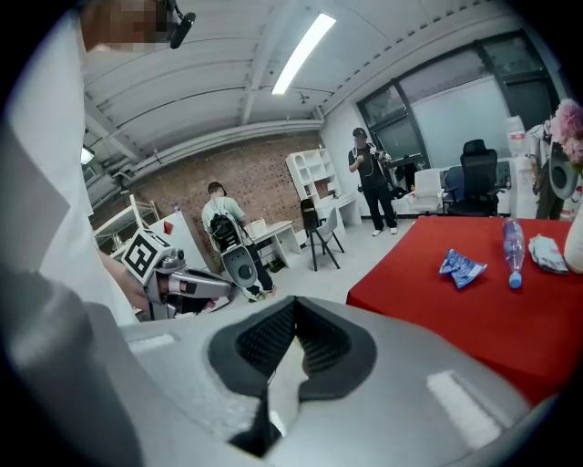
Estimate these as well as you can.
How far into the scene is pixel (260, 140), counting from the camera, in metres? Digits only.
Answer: 2.507
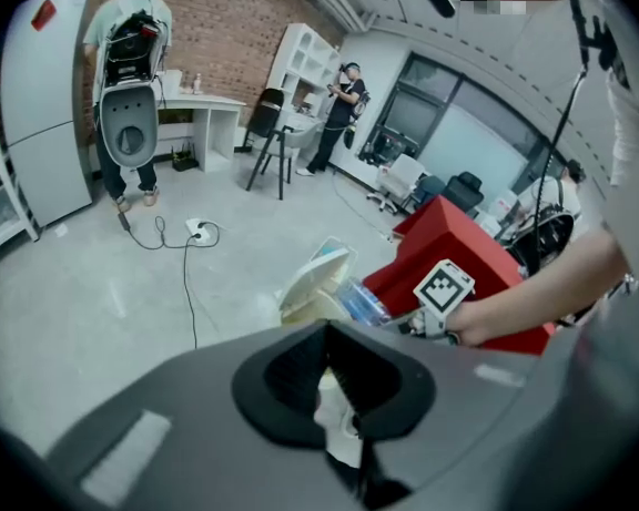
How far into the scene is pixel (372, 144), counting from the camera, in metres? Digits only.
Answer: 2.641
